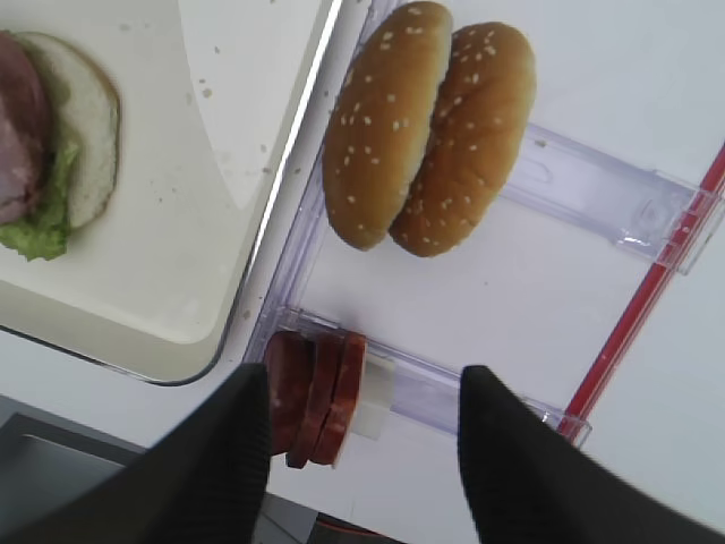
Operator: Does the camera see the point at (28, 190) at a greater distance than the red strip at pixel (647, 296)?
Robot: no
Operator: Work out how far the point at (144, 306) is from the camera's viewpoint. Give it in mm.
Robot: The point at (144, 306) sits about 287 mm away.
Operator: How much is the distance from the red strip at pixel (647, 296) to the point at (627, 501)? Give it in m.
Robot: It comes to 0.23 m.
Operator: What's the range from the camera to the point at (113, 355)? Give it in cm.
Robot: Maybe 27 cm.
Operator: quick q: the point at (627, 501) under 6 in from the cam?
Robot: yes
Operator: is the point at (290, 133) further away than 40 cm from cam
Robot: no
